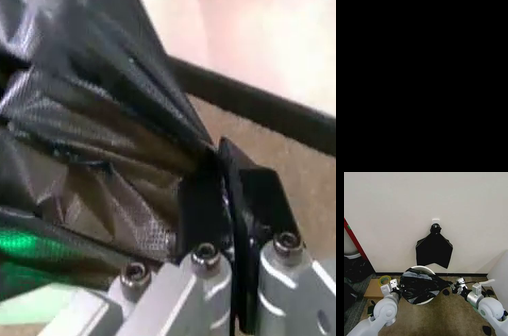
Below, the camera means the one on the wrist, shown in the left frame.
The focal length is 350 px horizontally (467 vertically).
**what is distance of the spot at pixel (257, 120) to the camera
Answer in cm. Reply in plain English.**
Looking through the camera, the spot at pixel (257, 120) is about 52.7 cm away.

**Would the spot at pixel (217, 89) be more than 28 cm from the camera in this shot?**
yes

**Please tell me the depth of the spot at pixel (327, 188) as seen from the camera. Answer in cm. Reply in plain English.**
The spot at pixel (327, 188) has a depth from the camera of 44.1 cm.

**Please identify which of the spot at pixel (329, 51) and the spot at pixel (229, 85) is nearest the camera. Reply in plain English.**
Between the spot at pixel (329, 51) and the spot at pixel (229, 85), the one closer to the camera is the spot at pixel (329, 51).

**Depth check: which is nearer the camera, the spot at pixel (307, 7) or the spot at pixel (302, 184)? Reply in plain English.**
In the comparison between the spot at pixel (307, 7) and the spot at pixel (302, 184), the closer to the camera is the spot at pixel (307, 7).

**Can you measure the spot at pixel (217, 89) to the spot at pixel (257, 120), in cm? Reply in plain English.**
Going straight from the spot at pixel (217, 89) to the spot at pixel (257, 120) covers 7.6 cm.

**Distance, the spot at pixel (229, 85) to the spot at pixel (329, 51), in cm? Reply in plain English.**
Going straight from the spot at pixel (229, 85) to the spot at pixel (329, 51) covers 16.7 cm.

